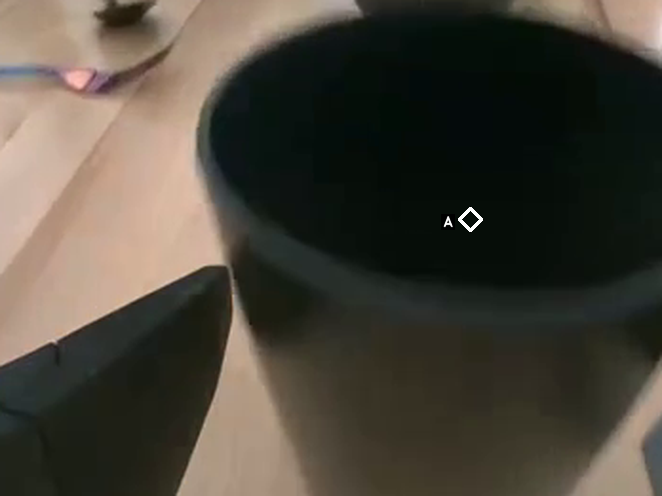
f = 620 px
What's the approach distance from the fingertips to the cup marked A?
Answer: around 29mm
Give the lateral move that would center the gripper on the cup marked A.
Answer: right: 6mm
